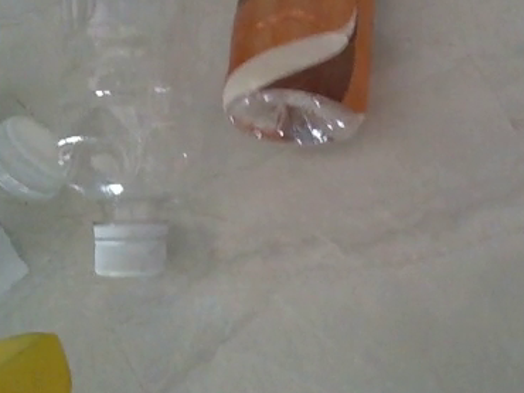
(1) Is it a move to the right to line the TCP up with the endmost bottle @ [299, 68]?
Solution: no
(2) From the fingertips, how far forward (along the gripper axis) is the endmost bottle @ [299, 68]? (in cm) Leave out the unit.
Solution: 12.5
